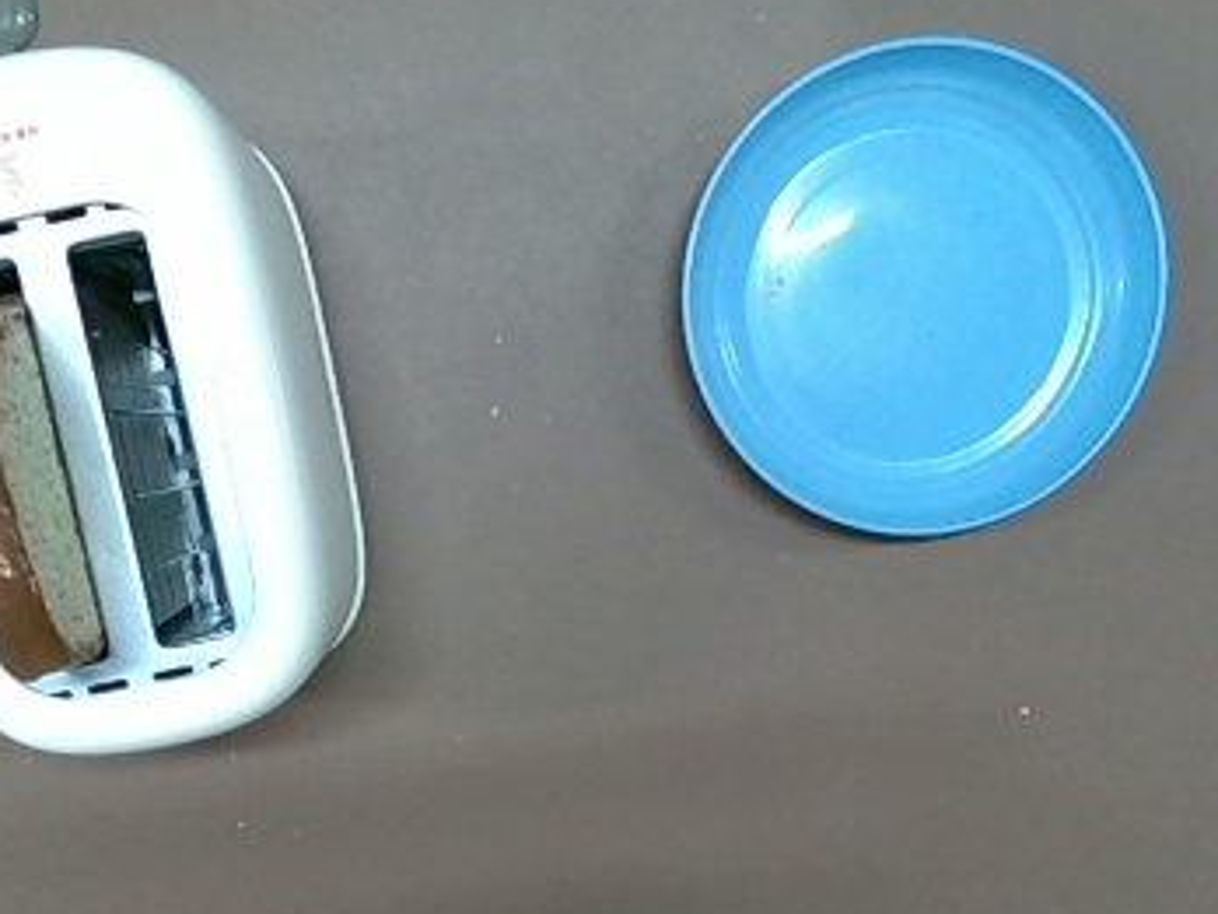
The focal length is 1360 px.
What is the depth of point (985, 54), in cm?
53.7
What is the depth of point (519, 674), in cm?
60.1
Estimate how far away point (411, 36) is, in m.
0.559
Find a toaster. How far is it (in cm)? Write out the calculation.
Position in the image: (250, 309)
Edge pixels: (48, 50), (147, 747)
Apparent span = √((147 − 48)² + (747 − 50)²) = 704 px
True span ≈ 21.8 cm
Depth = focal length × true span / apparent span = 1360 × 21.8 / 704 = 42.1 cm
